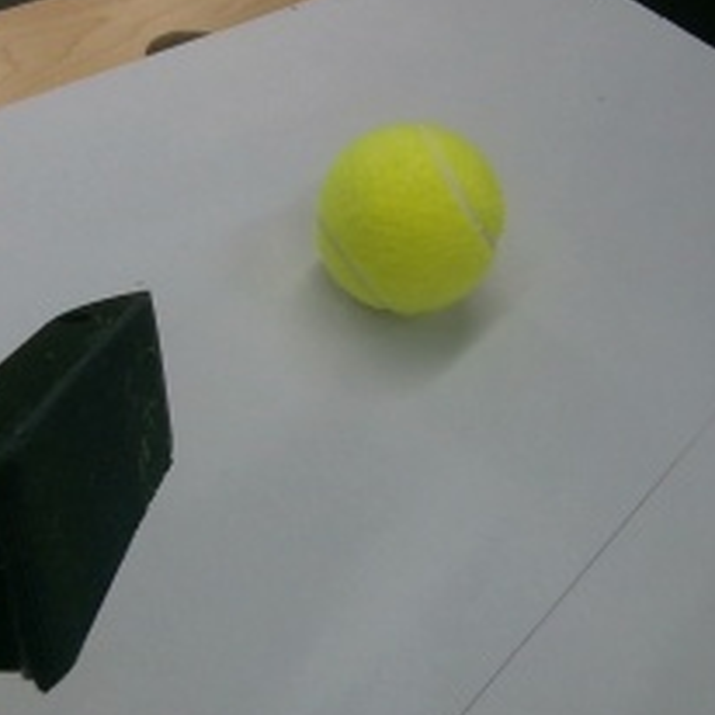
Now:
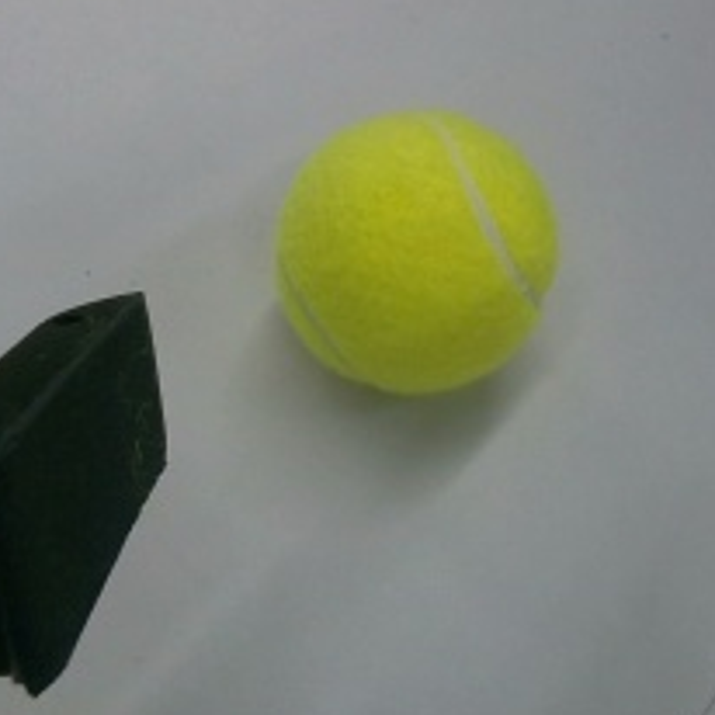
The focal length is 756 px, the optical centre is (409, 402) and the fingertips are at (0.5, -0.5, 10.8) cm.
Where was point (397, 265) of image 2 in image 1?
[396, 208]
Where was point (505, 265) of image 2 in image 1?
[464, 209]
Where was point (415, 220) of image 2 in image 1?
[406, 180]
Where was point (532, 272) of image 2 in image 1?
[484, 217]
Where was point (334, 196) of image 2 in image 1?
[354, 169]
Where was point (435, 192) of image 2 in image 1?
[419, 164]
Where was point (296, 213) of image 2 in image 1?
[330, 184]
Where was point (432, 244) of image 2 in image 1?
[417, 195]
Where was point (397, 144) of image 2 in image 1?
[395, 137]
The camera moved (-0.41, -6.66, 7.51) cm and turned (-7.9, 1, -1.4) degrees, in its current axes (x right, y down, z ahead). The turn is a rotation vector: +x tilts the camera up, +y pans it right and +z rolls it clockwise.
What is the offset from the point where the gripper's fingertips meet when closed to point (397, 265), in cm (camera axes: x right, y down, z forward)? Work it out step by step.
In image 1: (396, 208)
Lens distortion: small
Corrected for the turn = (396, 208) rotated by (7.9, -1, 1.4) degrees = (388, 92)
Disparity in y = 92 − 265 = -173 px
Pixels from centre = 92 − 402 = -310 px
Depth = (focal length × move down − pixels from centre × move ahead) / disparity = (756 × (-6.66) − (-310) × 7.51) / (-173) = (-5034.96 − (-2328.1)) / (-173) = -2706.86 / (-173) = 15.6 cm
Right of the camera = (x − centre x) × depth / focal length = (397 − 409) × 15.6 / 756 = -0.2 cm
Down from the camera = (y − centre y) × depth / focal length = (265 − 402) × 15.6 / 756 = -2.8 cm
Offset = (right, down, depth) − fingertips = (-0.2, -2.8, 15.6) − (0.5, -0.5, 10.8) = (-0.7, -2.3, 4.8) cm
If I closed now, would that point be between the fingertips? no
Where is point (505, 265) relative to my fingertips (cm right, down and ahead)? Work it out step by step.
In image 1: (464, 209)
Lens distortion: small
Corrected for the turn = (464, 209) rotated by (7.9, -1, 1.4) degrees = (459, 95)
Disparity in y = 95 − 265 = -170 px
Pixels from centre = 95 − 402 = -307 px
Depth = (focal length × move down − pixels from centre × move ahead) / disparity = (756 × (-6.66) − (-307) × 7.51) / (-170) = (-5034.96 − (-2305.57)) / (-170) = -2729.39 / (-170) = 16.1 cm
Right of the camera = (x − centre x) × depth / focal length = (505 − 409) × 16.1 / 756 = 2.0 cm
Down from the camera = (y − centre y) × depth / focal length = (265 − 402) × 16.1 / 756 = -2.9 cm
Offset = (right, down, depth) − fingertips = (2.0, -2.9, 16.1) − (0.5, -0.5, 10.8) = (1.5, -2.4, 5.3) cm
If I closed now, would that point be between the fingertips? no
